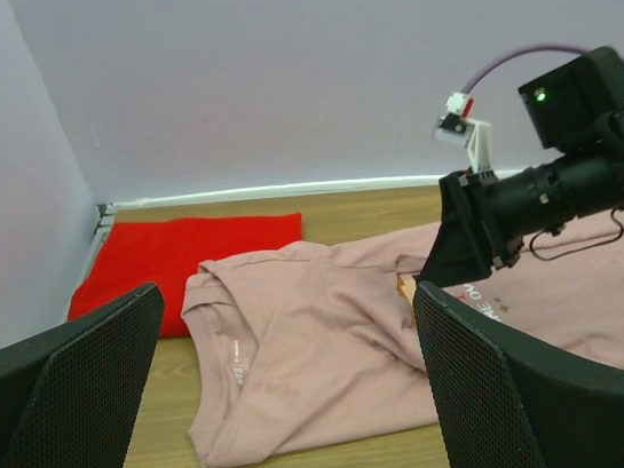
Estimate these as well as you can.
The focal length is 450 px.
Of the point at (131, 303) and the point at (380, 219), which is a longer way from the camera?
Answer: the point at (380, 219)
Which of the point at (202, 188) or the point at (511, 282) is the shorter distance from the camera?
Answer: the point at (511, 282)
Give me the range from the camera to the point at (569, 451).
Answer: 6.3 centimetres
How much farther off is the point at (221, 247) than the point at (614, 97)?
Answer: 27.4 centimetres
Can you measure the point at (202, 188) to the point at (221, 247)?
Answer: 19.3 centimetres
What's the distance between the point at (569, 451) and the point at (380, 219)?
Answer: 62.3 centimetres
